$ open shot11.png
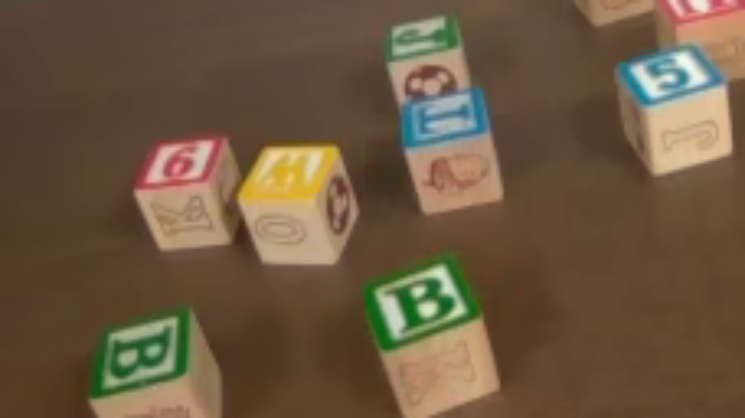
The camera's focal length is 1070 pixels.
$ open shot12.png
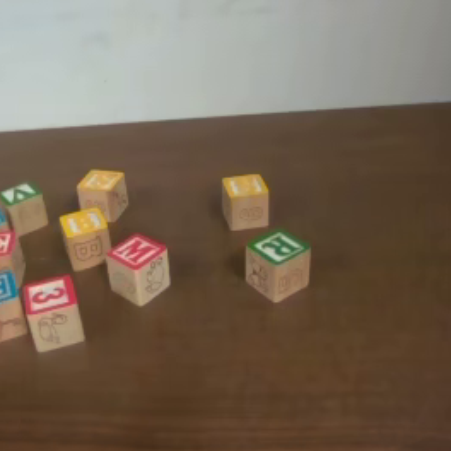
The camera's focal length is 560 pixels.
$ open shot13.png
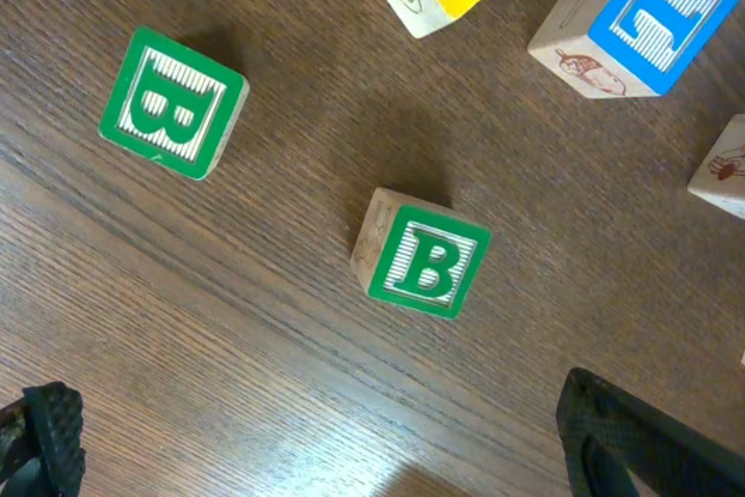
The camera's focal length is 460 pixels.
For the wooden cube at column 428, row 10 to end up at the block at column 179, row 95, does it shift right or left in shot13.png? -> Left
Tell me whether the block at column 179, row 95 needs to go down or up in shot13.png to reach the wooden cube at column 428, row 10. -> Up
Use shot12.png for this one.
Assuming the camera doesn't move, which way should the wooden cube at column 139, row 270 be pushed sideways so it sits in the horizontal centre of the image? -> Right
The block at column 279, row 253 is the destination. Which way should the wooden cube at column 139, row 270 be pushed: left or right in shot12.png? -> Right
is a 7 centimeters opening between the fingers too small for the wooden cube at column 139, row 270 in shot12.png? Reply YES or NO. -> NO
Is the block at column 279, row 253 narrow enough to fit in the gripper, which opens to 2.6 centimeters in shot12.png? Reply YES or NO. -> NO
